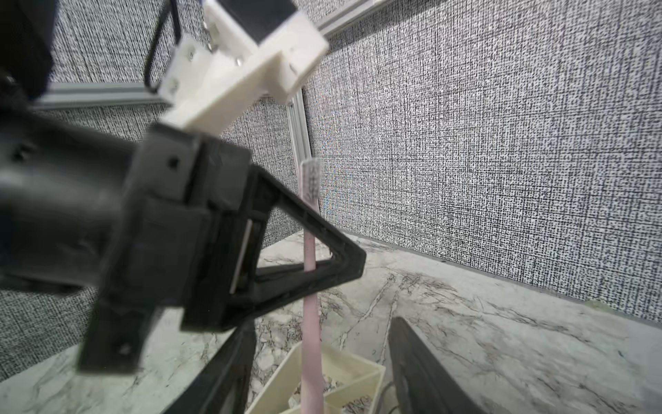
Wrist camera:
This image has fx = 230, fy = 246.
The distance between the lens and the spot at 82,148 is 7.5cm.
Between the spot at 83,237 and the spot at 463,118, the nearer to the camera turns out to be the spot at 83,237.
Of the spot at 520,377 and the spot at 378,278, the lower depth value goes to the spot at 520,377.
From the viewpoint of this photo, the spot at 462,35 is 37.5cm away.
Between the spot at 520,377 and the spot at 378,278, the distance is 23.7cm.
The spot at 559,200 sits 33.2cm from the camera.
